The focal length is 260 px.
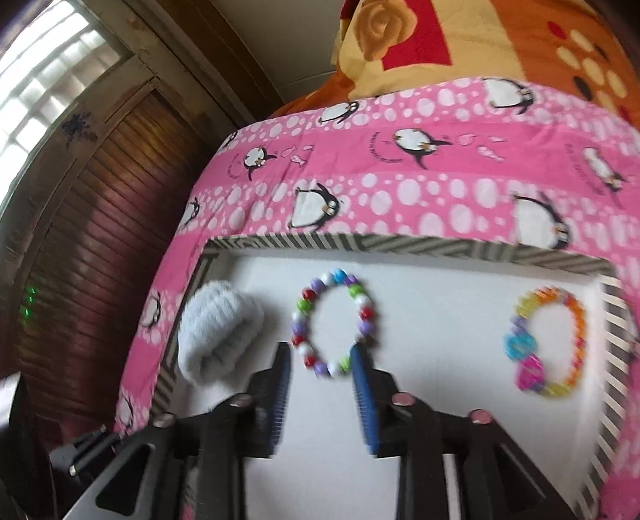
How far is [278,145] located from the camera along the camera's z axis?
0.294 metres

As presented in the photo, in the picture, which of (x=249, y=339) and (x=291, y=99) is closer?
(x=249, y=339)

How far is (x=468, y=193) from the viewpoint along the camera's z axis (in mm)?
166

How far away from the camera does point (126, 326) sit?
0.364 m

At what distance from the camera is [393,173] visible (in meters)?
0.203

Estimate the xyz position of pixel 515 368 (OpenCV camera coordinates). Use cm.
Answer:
(11.8, 6.1, 11.3)

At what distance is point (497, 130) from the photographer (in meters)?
0.166

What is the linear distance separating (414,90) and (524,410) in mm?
291

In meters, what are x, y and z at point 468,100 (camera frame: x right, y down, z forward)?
(0.138, -0.154, 0.181)

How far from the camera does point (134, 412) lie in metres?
0.208

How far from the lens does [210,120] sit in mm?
471

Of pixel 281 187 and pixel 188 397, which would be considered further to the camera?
pixel 281 187

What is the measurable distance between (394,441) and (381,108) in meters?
0.282

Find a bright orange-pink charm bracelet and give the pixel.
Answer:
(545, 338)

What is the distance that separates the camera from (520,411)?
0.323ft

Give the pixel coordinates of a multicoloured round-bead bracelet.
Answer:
(334, 325)

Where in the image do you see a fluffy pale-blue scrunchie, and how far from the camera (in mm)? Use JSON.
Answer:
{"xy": [219, 333], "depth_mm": 168}

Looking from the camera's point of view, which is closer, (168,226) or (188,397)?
(188,397)

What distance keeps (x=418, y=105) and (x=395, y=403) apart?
25.6cm

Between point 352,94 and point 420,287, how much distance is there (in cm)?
30.8
